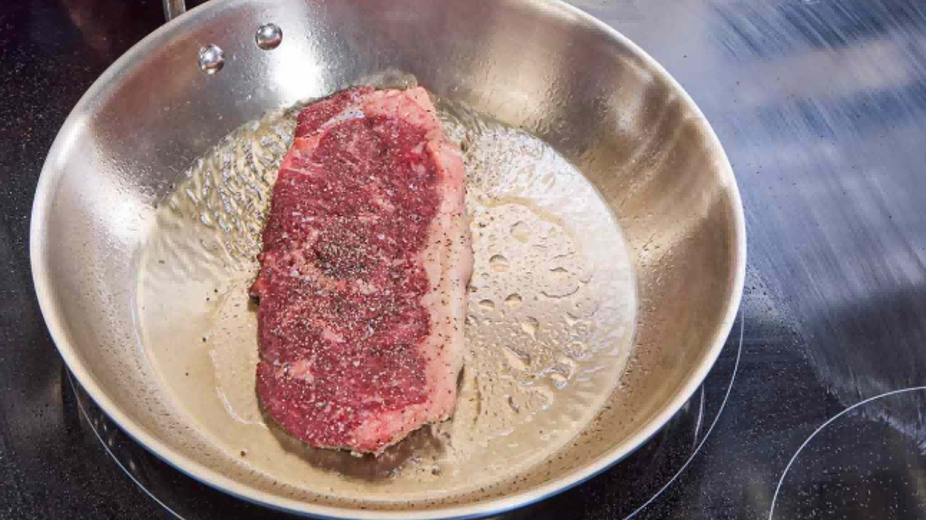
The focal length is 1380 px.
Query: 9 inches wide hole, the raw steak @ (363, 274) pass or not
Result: yes
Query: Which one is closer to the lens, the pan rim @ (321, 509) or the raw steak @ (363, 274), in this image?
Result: the pan rim
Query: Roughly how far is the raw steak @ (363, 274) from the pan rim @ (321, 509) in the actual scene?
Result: 12 centimetres
